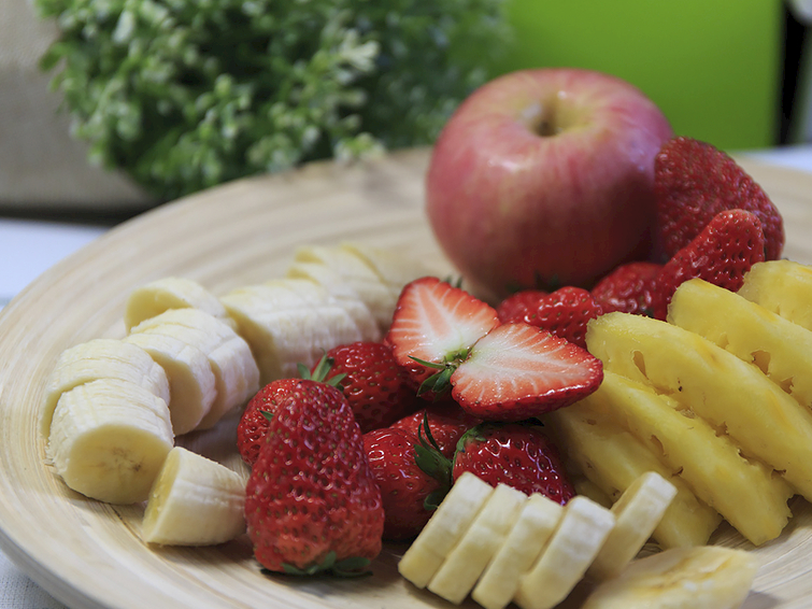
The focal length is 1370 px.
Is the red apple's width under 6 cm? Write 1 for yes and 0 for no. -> 0
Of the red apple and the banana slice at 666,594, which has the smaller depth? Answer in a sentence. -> Weighing the red apple against the banana slice at 666,594 for camera distance, the nearer is the banana slice.
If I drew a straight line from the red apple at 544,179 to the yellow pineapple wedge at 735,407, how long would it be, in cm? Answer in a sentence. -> The Euclidean distance from the red apple at 544,179 to the yellow pineapple wedge at 735,407 measures 12.3 cm.
